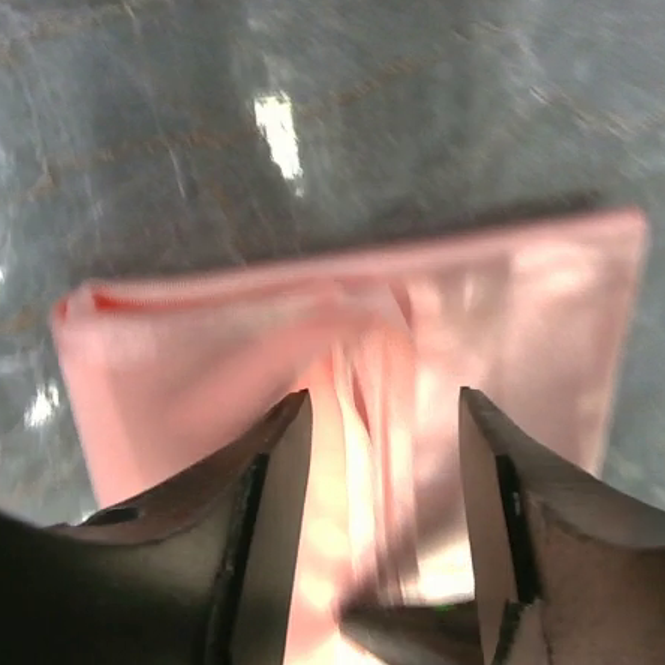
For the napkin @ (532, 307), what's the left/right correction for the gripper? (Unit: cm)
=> The side-to-side move that centers the gripper on the napkin @ (532, 307) is 4.7 cm right.
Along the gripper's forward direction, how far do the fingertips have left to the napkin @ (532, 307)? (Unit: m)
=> Ignoring sideways offset, the napkin @ (532, 307) is ahead of the fingertips along the approach axis by 0.045 m.
